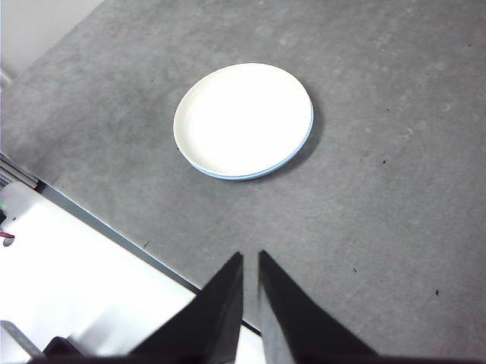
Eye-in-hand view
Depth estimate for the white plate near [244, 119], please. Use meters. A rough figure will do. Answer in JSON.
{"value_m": 0.52}
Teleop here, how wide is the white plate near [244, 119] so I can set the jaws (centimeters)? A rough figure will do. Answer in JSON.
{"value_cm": 20}
